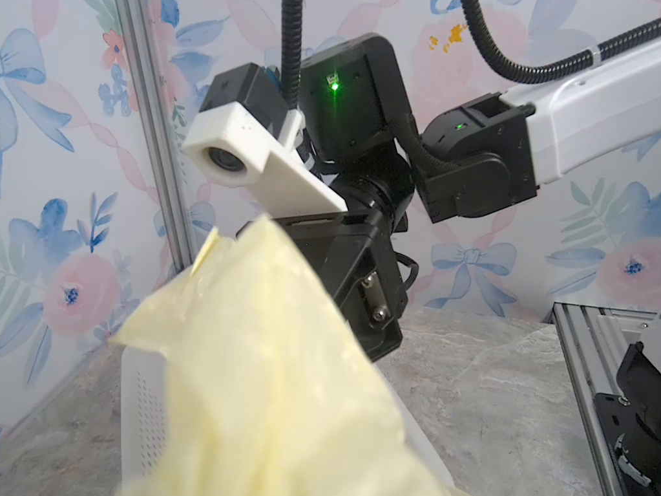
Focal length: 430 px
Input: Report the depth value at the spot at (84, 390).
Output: 60cm
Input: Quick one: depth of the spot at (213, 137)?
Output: 19cm
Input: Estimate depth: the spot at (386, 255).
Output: 22cm
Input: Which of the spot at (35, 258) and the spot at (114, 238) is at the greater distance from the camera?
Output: the spot at (114, 238)
